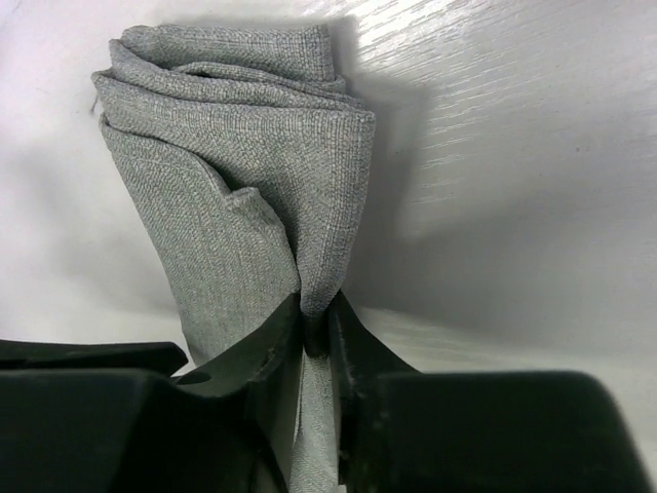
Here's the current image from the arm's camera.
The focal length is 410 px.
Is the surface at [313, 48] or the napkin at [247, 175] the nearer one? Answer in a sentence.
When the surface at [313, 48] and the napkin at [247, 175] are compared by distance to the camera, the closer is the surface at [313, 48].
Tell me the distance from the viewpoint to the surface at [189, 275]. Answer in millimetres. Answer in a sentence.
The range from the camera to the surface at [189, 275] is 168mm.
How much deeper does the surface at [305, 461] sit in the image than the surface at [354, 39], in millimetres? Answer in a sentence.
The surface at [305, 461] sits deeper in the scene than the surface at [354, 39], by 86mm.
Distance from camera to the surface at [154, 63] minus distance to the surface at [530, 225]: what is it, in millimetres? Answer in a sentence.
The difference in camera distance, the surface at [154, 63] minus the surface at [530, 225], is 21mm.
